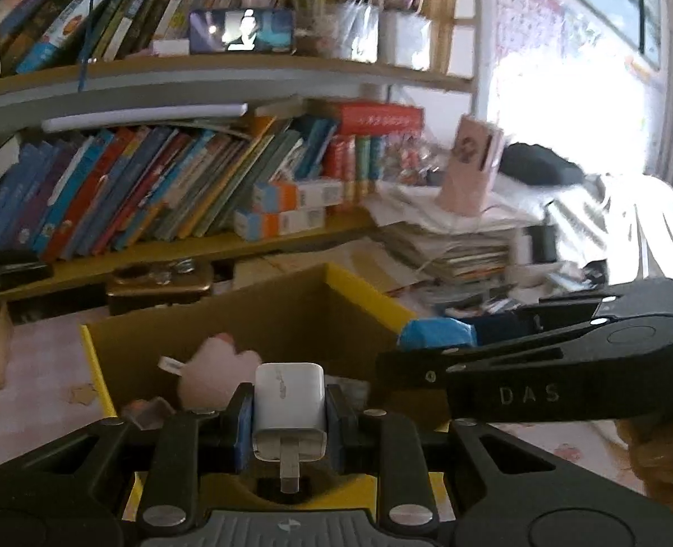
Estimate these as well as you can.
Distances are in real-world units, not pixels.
the spot at pixel (380,166) → the spot at pixel (516,368) length: 0.701 meters.
the spot at pixel (33,23) z distance from camera: 0.376 meters.
distance from the spot at pixel (59,261) to the spot at pixel (193,187): 0.246 meters.
more distant: the spot at pixel (59,261) or the spot at pixel (516,368): The spot at pixel (59,261).
